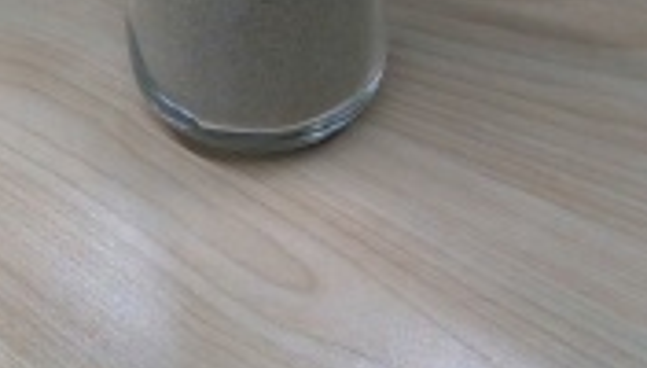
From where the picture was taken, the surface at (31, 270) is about 0.146 m away.
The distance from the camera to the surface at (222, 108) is 0.158 m.
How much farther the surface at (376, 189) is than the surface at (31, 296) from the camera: 0.023 m.
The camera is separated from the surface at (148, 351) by 0.136 m.
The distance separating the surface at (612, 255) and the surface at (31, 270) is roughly 0.109 m.
